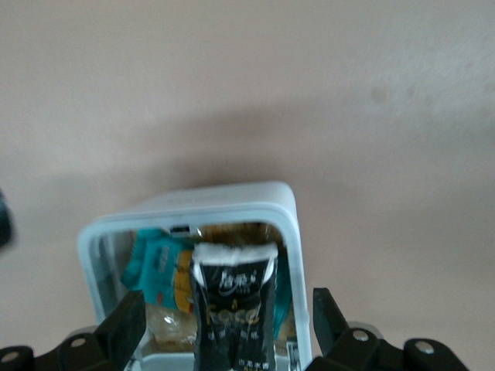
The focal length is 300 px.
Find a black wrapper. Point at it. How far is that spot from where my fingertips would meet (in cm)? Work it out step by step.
Where the fingertips would meet: at (229, 295), depth ≈ 16.4 cm
Black wrapper: at (232, 310), depth ≈ 17.9 cm
Ahead = object depth − fingertip depth = 17.9 − 16.4 = 1.5 cm
Right of the fingertips ≈ 0.1 cm
Down from the fingertips ≈ 1.5 cm
Straight-line distance = √(ahead² + right² + down²) = √(1.5² + 0.1² + 1.5²) = 2.1 cm
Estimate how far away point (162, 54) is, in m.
0.293
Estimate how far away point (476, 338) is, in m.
0.300
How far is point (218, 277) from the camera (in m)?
0.180
